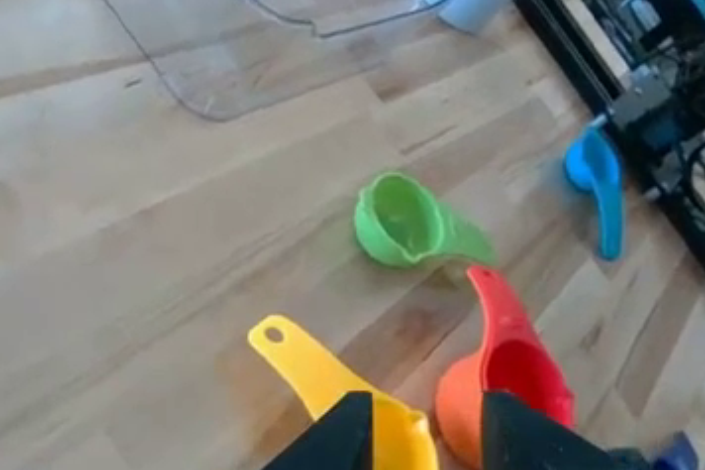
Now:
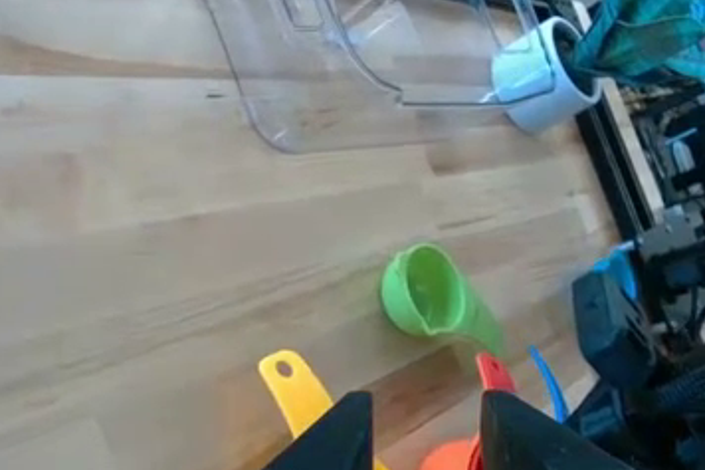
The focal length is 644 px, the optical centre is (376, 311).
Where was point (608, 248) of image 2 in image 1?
[581, 127]
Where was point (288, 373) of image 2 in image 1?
[279, 338]
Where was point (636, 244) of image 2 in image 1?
[608, 116]
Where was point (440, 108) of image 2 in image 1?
[366, 30]
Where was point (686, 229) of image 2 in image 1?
[656, 86]
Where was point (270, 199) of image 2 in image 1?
[218, 171]
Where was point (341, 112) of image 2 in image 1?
[268, 63]
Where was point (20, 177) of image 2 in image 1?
out of view
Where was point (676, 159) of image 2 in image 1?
[639, 19]
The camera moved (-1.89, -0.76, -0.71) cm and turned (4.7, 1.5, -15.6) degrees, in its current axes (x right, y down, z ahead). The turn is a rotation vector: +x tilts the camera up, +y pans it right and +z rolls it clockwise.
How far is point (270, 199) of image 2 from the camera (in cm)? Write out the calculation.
Match in image 1: (218, 171)
Lens distortion: small
With the camera's turn undone = (218, 171) rotated by (-4.7, -1.5, 15.6) degrees = (239, 185)
Parallax in x = 239 - 270 = -31 px
Pixels from centre = 239 - 376 = -137 px
Depth = (focal length · move right - pixels from centre · move ahead) / parallax = (644 · (-1.89) - (-137) · (-0.71)) / (-31) = (-1217.16 - 97.27) / (-31) = -1314.43 / (-31) = 42.4 cm
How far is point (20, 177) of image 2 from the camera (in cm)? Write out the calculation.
Match in image 1: out of view, so can't triangulate
Depth by eye ≈ 31.3 cm
